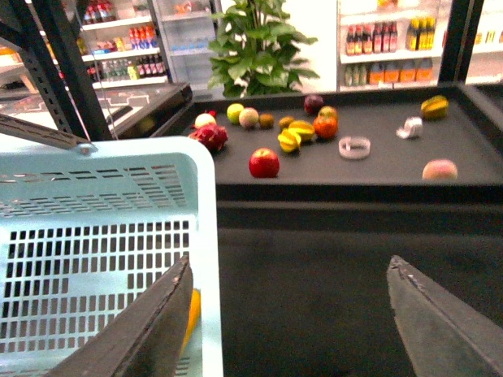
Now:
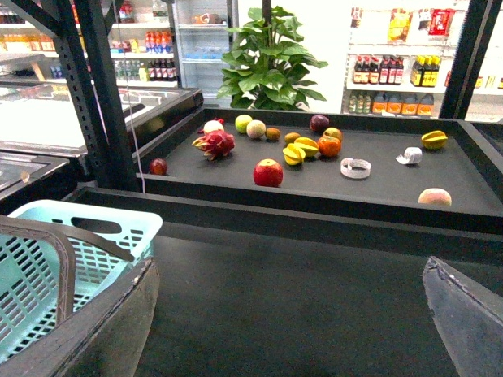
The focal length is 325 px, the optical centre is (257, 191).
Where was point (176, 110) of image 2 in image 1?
[165, 107]
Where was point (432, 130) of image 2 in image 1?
[432, 97]
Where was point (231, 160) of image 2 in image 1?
[225, 154]
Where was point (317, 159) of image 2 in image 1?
[314, 142]
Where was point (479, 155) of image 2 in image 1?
[483, 119]
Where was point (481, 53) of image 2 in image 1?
[477, 8]
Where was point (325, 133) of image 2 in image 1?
[320, 114]
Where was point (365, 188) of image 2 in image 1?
[365, 169]
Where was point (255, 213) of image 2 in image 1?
[252, 208]
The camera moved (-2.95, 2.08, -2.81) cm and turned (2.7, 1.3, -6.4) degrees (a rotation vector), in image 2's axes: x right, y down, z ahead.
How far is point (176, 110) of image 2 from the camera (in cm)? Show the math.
Same point in image 1: (165, 107)
Lens distortion: small
Corrected for the turn = (165, 107) rotated by (-2.7, -1.3, 6.4) degrees = (167, 113)
Shift in x = 167 - 176 = -9 px, too small to triangulate
Depth by eye: about 145.8 cm
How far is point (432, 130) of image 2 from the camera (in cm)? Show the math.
Same point in image 1: (432, 97)
Lens distortion: small
Corrected for the turn = (432, 97) rotated by (-2.7, -1.3, 6.4) degrees = (429, 133)
Shift in x = 429 - 432 = -3 px, too small to triangulate
Depth by eye: about 140.1 cm
